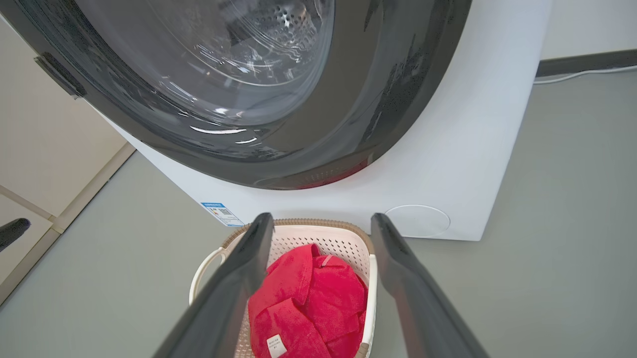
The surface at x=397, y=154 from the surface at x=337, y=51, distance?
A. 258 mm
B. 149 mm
B.
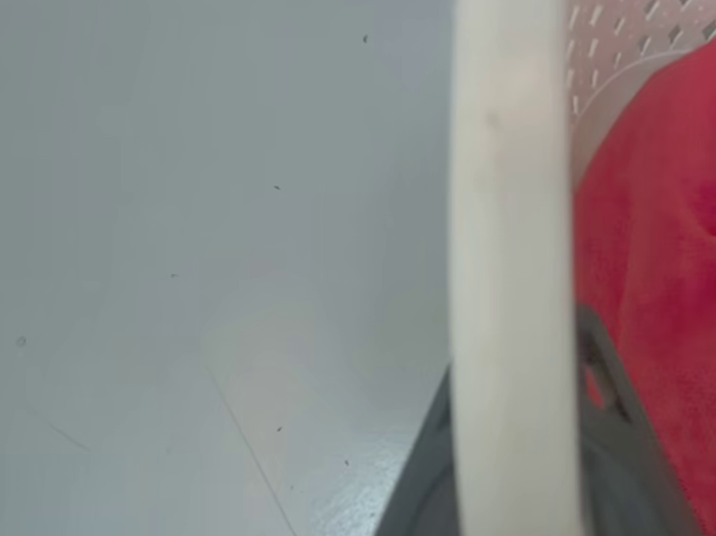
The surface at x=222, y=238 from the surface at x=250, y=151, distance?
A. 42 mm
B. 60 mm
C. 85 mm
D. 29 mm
D.
